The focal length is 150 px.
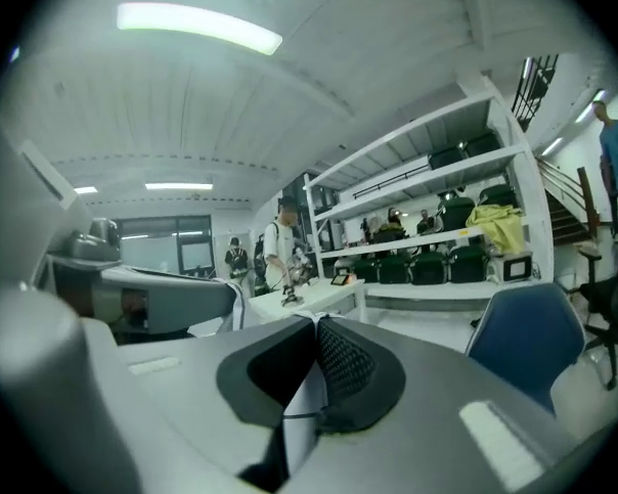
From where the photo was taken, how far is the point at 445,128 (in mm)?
751

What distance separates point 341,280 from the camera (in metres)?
1.178

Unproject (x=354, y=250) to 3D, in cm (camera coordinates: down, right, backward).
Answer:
(3.0, 41.1, -135.1)

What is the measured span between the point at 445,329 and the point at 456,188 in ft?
4.216

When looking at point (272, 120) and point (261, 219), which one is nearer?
point (272, 120)

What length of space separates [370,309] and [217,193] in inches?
161.47

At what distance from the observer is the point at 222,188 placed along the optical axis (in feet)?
10.735

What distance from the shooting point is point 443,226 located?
0.869 meters

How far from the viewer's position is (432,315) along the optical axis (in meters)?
1.248

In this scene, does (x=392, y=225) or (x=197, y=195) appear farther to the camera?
(x=197, y=195)

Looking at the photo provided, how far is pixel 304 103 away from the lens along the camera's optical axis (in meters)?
1.451

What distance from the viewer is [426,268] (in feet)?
3.266

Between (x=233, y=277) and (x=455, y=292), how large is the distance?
130.84 inches

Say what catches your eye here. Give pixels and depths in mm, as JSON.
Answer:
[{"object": "tablecloth", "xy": [279, 304], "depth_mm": 960}]

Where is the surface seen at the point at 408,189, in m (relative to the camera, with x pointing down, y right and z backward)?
(-0.438, 0.765, -1.001)

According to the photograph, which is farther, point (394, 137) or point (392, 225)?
point (392, 225)

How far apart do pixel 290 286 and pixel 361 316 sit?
704mm

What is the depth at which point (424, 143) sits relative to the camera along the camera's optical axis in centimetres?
99.7
